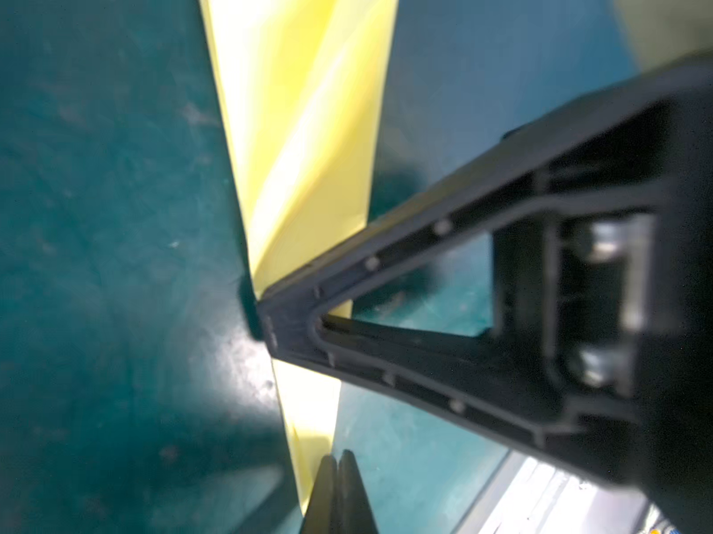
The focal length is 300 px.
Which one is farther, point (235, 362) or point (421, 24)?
point (421, 24)

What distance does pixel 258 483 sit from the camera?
0.09m

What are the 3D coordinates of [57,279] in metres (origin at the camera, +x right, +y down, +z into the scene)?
(-0.063, 0.002, 0.059)

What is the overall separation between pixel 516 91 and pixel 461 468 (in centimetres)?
17.1

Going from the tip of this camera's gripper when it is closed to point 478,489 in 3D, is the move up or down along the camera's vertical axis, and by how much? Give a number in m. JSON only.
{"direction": "down", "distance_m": 0.056}

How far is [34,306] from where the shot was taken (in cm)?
5.7

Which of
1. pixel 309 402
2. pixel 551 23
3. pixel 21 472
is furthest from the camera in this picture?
pixel 551 23

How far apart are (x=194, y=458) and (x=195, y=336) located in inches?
1.26

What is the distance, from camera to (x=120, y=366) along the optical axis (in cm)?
6.6

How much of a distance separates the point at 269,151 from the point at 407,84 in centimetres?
5.7

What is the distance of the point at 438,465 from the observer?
13.8 cm

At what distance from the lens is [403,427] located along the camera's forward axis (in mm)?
122

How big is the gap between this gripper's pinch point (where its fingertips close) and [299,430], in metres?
0.01

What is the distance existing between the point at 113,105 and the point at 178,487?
0.291 ft

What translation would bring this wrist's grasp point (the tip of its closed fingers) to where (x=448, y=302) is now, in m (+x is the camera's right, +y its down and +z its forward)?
(0.046, -0.039, 0.041)

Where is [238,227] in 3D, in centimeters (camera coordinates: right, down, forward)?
(-3.3, -1.0, 8.0)

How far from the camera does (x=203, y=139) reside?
7.3 cm

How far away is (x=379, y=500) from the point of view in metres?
0.12

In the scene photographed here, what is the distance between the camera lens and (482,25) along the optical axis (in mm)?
129

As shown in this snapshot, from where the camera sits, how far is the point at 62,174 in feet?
0.19

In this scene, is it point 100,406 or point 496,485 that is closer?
point 100,406

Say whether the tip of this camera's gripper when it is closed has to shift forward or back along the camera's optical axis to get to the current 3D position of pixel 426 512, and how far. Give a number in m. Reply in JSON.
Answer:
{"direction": "forward", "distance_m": 0.043}

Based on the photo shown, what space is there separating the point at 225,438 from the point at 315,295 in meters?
0.05

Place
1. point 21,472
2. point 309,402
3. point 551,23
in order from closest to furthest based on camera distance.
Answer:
point 21,472 → point 309,402 → point 551,23

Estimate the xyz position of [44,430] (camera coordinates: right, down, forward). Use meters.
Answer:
(-0.067, 0.033, 0.059)

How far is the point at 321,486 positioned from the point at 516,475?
0.16m

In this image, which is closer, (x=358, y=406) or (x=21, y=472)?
(x=21, y=472)
